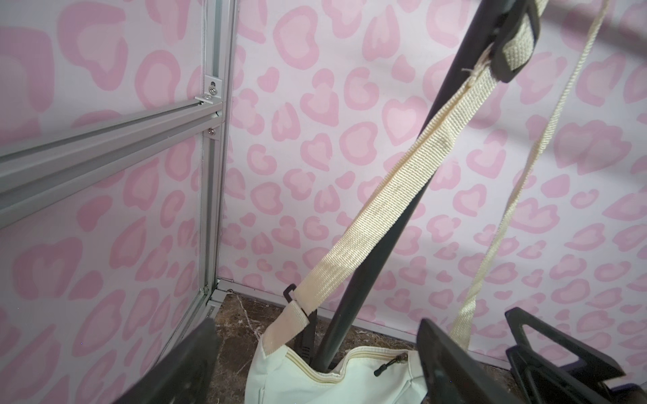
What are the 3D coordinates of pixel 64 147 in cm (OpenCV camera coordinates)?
(-20.4, -4.1, 18.2)

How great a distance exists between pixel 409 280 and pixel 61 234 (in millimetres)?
569

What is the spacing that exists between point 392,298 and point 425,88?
1.448ft

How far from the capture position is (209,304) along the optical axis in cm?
50.6

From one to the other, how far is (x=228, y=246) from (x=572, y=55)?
673 millimetres

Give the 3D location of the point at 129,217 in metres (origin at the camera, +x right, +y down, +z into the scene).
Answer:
(-0.227, 0.018, 0.274)

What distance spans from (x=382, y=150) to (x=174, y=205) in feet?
1.16

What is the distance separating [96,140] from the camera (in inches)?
7.87

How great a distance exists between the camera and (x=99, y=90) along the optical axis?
214 mm

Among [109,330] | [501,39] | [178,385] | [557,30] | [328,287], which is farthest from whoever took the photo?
[557,30]

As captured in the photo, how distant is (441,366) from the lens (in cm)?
7.8

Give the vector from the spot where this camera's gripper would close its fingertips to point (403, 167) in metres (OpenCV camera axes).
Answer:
(0.056, -0.071, 0.051)

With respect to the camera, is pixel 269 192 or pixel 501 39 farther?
pixel 269 192

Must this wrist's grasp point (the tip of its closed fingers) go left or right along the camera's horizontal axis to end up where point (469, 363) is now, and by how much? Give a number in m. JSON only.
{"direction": "right", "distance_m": 0.047}

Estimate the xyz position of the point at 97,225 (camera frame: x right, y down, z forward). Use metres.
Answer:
(-0.229, 0.024, 0.236)

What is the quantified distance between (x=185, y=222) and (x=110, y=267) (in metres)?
0.14

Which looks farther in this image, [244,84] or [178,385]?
[244,84]

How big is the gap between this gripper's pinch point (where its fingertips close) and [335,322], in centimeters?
17.6

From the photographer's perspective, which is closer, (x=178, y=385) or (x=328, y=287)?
(x=178, y=385)

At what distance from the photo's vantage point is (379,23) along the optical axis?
319 millimetres

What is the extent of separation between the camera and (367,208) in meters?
0.16

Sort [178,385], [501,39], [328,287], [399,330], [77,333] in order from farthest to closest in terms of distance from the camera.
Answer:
[399,330] → [77,333] → [328,287] → [501,39] → [178,385]

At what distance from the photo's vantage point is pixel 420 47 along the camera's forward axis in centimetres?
32.8

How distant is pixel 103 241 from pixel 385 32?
43.3 centimetres

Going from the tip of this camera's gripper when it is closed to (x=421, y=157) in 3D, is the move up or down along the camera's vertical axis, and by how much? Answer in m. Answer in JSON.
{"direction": "up", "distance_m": 0.077}

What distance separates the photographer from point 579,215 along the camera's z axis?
416 millimetres

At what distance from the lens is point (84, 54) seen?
194 mm
